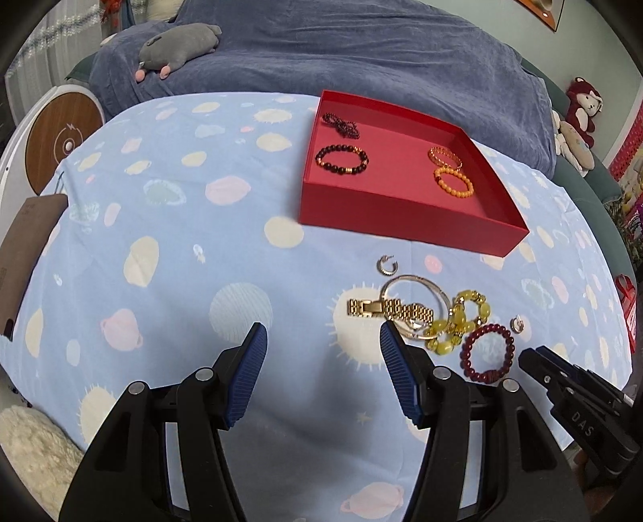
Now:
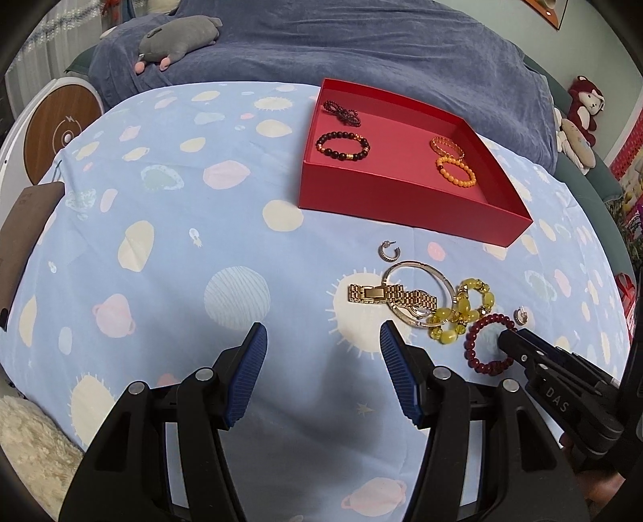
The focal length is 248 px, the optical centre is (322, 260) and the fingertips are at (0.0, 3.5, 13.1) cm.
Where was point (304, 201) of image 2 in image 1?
[304, 217]
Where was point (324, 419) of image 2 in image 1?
[323, 426]
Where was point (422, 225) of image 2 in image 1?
[420, 239]
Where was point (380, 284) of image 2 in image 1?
[379, 298]
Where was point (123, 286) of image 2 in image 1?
[128, 299]
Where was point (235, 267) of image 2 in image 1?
[238, 283]
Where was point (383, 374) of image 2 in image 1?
[381, 382]
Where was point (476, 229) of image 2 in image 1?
[473, 241]
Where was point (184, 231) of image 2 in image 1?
[188, 247]
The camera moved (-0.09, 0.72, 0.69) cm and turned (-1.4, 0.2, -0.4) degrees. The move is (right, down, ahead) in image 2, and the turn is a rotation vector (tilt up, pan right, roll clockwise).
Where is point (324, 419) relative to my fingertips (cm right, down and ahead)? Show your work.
Same point in image 1: (323, 426)
Lens distortion: too large to triangulate
Estimated depth ≈ 12.6 cm
Right of the camera ≈ 0.1 cm
Down from the camera ≈ 9.5 cm
Offset = (right, down, depth) - fingertips = (0.1, 9.5, 12.6) - (0.0, 3.5, 13.1) = (0.1, 6.0, -0.5) cm
Would closing now pinch that exact spot? no
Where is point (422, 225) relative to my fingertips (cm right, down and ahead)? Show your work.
Same point in image 1: (420, 239)
Lens distortion: small
With the camera's turn undone = (420, 239) rotated by (1.4, -0.2, 0.4) degrees = (419, 234)
Disparity in y = 234 - 225 = 9 px, too small to triangulate
Estimated depth ≈ 21.5 cm
Right of the camera ≈ 9.4 cm
Down from the camera ≈ -3.3 cm
Offset = (right, down, depth) - fingertips = (9.4, -3.3, 21.5) - (0.0, 3.5, 13.1) = (9.4, -6.8, 8.4) cm
Would closing now pinch that exact spot? no
